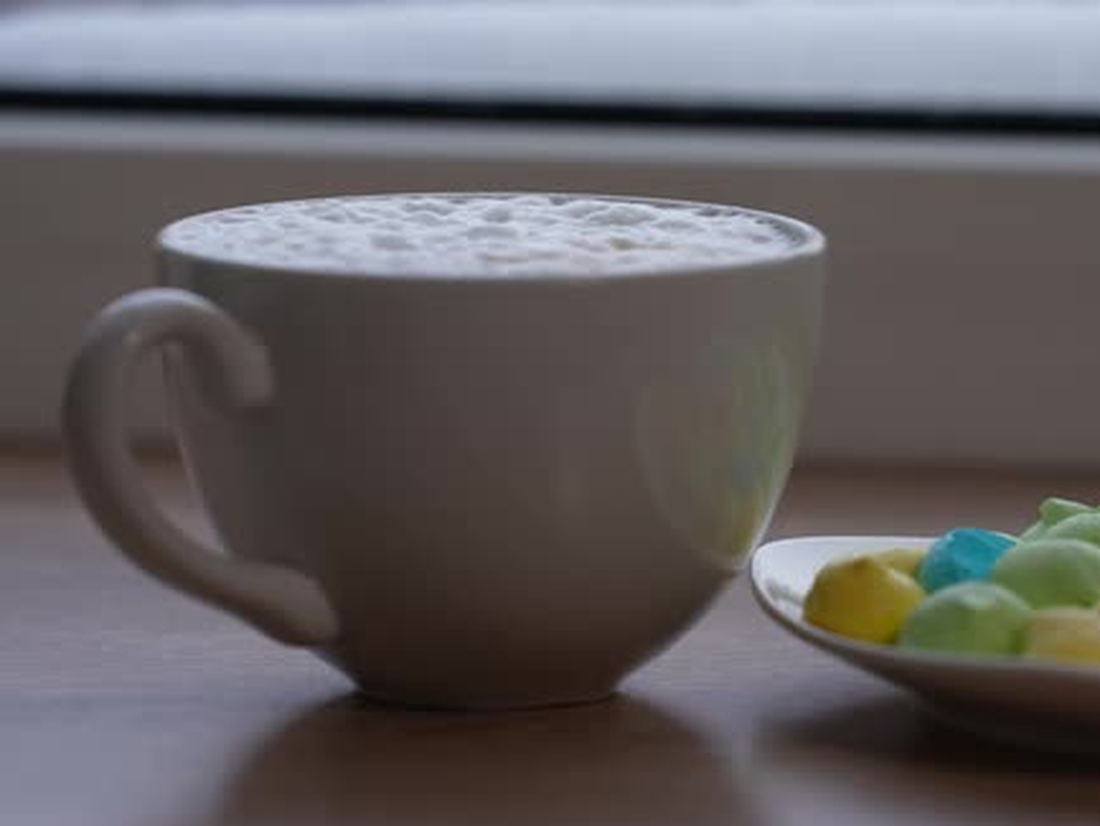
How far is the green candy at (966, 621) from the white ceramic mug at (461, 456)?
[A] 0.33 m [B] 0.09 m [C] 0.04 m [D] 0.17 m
[B]
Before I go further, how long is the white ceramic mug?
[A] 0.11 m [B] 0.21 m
[A]
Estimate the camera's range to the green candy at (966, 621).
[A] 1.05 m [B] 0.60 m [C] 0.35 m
[B]
